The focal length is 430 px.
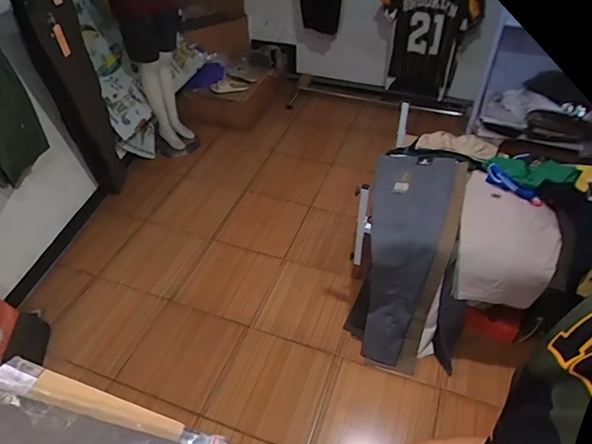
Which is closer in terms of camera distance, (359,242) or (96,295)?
(359,242)

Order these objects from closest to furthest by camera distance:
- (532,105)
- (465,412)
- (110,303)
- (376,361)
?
1. (465,412)
2. (376,361)
3. (110,303)
4. (532,105)

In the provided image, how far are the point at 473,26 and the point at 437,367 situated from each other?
188.1 cm

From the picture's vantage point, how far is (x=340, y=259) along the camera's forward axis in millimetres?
2050

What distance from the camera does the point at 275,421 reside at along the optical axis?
156.2 cm

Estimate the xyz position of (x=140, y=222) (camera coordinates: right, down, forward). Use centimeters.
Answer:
(-77.6, 0.4, 216.7)

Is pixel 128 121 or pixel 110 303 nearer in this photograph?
pixel 110 303

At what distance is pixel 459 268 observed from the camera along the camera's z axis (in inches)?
58.19

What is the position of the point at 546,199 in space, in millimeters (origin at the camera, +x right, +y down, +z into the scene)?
(891, -81, 1546)

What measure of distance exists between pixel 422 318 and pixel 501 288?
0.343m

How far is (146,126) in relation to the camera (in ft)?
8.293

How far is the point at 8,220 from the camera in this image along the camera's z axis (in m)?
1.855

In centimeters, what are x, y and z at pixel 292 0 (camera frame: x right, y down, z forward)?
(-1.9, -132.3, 259.6)

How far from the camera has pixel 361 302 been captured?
178.1 cm

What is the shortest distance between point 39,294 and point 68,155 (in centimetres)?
67.4

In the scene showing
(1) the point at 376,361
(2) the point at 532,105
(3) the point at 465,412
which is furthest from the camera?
(2) the point at 532,105

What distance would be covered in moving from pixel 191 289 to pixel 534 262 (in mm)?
1361

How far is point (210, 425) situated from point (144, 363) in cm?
37.4

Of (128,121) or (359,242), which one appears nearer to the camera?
(359,242)

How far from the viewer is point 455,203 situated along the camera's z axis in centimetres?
161.9

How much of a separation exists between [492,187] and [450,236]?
0.230 meters

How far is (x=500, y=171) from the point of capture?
5.169ft

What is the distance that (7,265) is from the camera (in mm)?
1840
